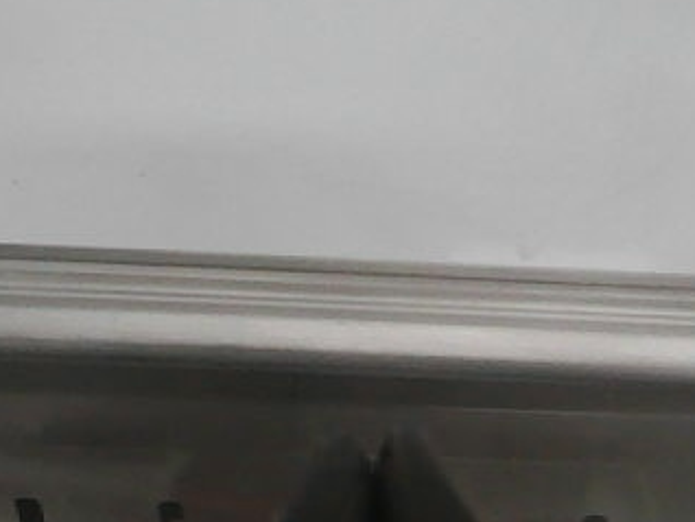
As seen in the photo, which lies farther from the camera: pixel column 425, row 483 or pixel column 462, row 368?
pixel column 462, row 368
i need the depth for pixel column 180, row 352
19.7 cm
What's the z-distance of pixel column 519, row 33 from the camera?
20.1 cm
